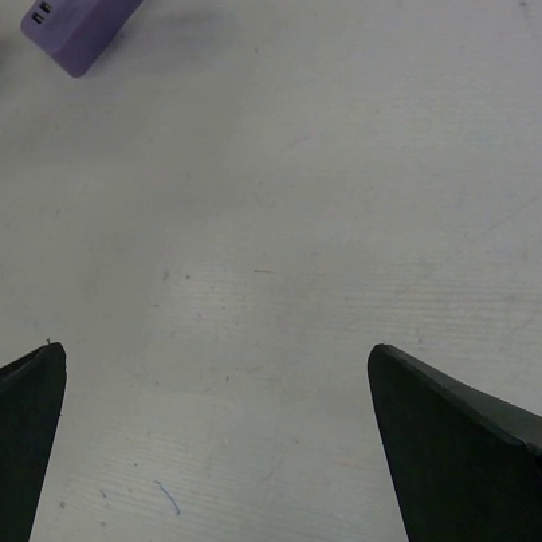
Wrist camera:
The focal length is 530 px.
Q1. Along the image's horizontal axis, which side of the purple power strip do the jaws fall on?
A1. right

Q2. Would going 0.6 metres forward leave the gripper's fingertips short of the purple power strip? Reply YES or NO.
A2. NO

